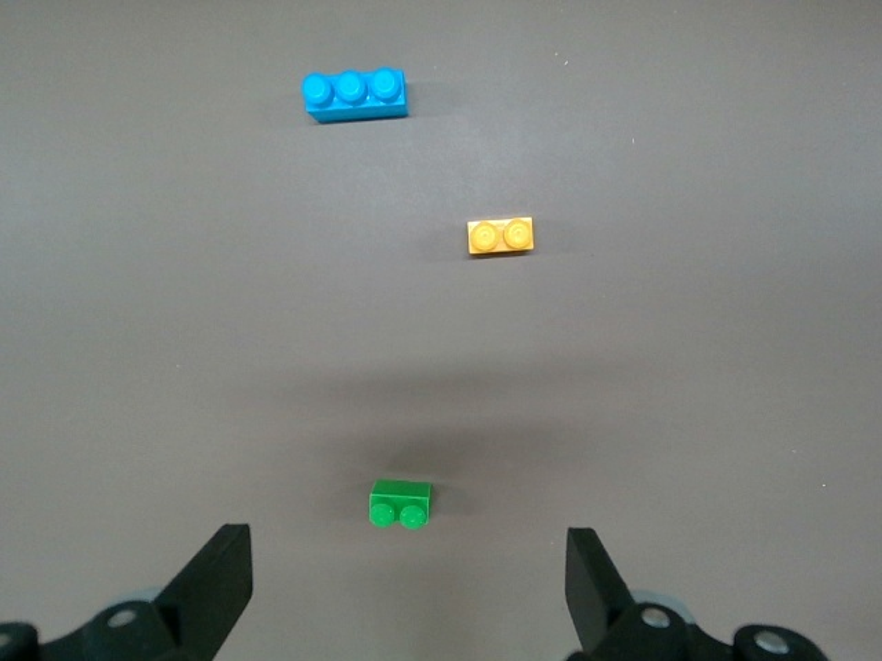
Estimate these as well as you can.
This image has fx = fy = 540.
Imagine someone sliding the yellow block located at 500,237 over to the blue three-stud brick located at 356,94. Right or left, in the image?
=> left
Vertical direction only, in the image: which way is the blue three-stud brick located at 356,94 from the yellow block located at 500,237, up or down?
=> up
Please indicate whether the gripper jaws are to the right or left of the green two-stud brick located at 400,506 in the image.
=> right
